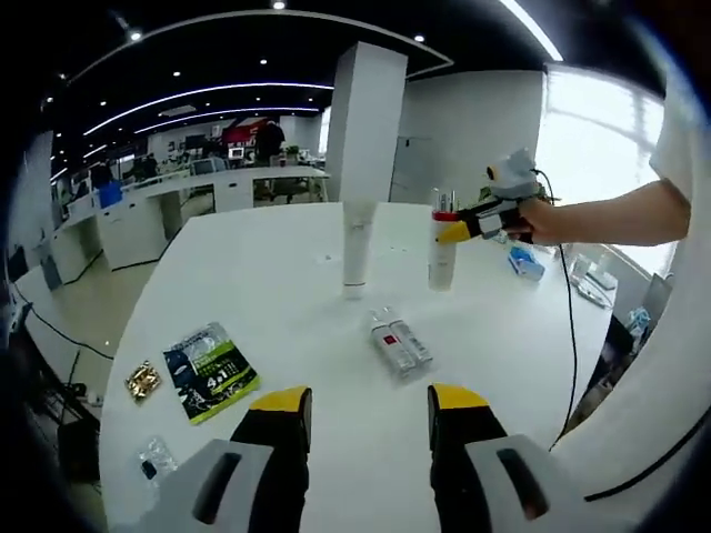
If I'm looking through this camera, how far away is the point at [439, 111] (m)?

2.532 m

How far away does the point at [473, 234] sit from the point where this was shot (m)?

0.303 m

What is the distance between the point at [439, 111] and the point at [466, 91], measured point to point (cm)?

53.6 cm

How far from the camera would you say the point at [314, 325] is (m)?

0.372 m

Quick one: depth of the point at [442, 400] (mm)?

91 mm

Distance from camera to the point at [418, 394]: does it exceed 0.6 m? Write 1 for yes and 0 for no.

0

